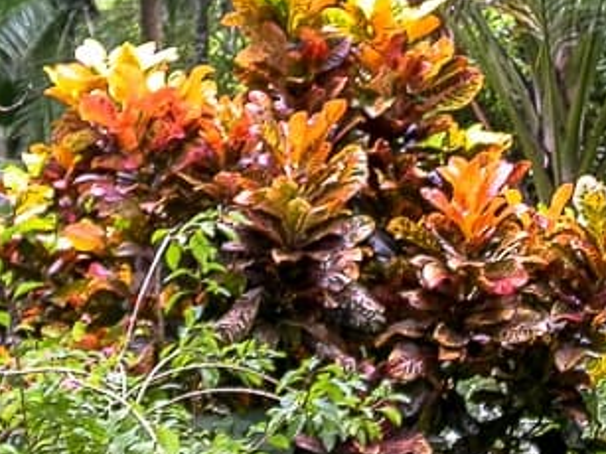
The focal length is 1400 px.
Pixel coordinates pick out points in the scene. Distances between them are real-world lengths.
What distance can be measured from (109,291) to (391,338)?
66 cm

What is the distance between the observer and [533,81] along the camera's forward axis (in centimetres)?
1000

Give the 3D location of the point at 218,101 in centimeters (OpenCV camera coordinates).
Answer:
(-21, -30, 340)

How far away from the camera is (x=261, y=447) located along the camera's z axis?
2.81m

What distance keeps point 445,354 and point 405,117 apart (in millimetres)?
624

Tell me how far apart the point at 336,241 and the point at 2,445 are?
1038 millimetres

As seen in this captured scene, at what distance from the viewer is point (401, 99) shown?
3.30 meters

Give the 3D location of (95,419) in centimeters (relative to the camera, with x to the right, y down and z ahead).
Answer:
(-30, 28, 206)

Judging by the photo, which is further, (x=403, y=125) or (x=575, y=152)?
(x=575, y=152)

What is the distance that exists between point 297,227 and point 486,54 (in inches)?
278

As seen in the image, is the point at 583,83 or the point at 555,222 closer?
the point at 555,222

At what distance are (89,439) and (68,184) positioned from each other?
4.76 feet

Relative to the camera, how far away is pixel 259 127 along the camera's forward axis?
3.07 meters

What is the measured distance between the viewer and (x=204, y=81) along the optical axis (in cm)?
339

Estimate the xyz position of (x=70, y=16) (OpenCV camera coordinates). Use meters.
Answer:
(-4.18, -3.78, 25.11)

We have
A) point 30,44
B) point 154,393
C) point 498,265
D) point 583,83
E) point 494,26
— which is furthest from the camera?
point 30,44

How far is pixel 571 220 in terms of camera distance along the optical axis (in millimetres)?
3209

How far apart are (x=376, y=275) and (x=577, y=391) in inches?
20.8

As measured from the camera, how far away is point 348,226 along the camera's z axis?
3.02 metres

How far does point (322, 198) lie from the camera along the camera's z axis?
2.94 m

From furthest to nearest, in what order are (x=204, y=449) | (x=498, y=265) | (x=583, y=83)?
1. (x=583, y=83)
2. (x=498, y=265)
3. (x=204, y=449)

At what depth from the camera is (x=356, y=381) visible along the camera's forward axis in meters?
2.26
